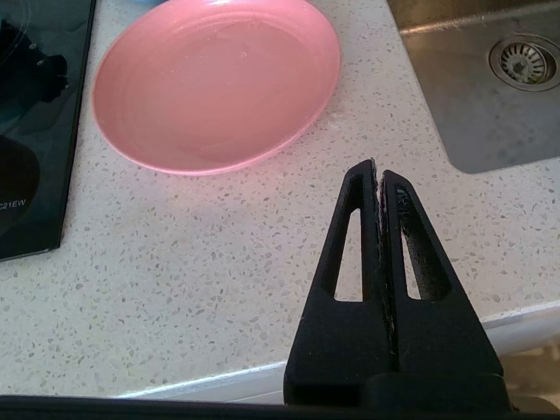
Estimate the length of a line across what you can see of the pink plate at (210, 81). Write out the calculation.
Real size ≈ 19.9 cm
Edge pixels: (99, 126), (334, 32)
Size in pixels = √((334 − 99)² + (126 − 32)²) = 253 px
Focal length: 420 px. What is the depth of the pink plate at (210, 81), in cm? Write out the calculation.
Depth = focal length × real size / size in pixels = 420 × 19.9 / 253 = 33.0 cm
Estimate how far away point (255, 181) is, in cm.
30.6
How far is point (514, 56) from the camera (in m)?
0.633
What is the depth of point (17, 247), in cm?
29.4
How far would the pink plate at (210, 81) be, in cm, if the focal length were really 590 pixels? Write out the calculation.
Depth = focal length × real size / size in pixels = 590 × 19.9 / 253 = 46.4 cm
